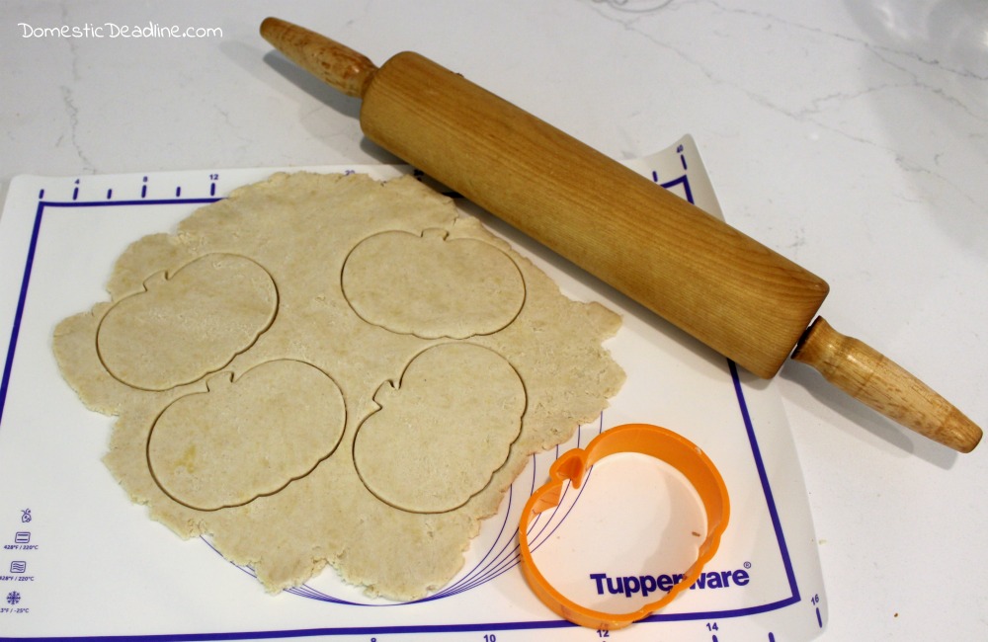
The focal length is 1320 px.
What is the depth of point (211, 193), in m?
0.73
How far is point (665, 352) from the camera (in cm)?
68.1
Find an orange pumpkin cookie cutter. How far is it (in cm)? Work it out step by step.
Position in the image: (576, 473)
Endpoints: (536, 594), (697, 447)
Apparent size = √((697 − 536)² + (594 − 447)²) = 218 px
True size ≈ 10.2 cm
Distance = focal length × true size ÷ apparent size = 1320 × 10.2 ÷ 218 = 61.8 cm
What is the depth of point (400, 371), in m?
0.66
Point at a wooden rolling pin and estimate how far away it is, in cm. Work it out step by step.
Position in the image: (617, 225)
Endpoints: (266, 23), (977, 438)
Apparent size = √((977 − 266)² + (438 − 23)²) = 823 px
True size ≈ 41.4 cm
Distance = focal length × true size ÷ apparent size = 1320 × 41.4 ÷ 823 = 66.4 cm
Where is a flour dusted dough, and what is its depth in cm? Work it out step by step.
Position in the image: (335, 378)
Endpoints: (62, 370), (619, 382)
Apparent size = √((619 − 62)² + (382 − 370)²) = 557 px
True size ≈ 27.7 cm
Distance = focal length × true size ÷ apparent size = 1320 × 27.7 ÷ 557 = 65.6 cm
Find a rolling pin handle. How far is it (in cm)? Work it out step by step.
Position in the image: (885, 386)
Endpoints: (804, 335), (976, 443)
Apparent size = √((976 − 804)² + (443 − 335)²) = 203 px
True size ≈ 9.7 cm
Distance = focal length × true size ÷ apparent size = 1320 × 9.7 ÷ 203 = 63.1 cm
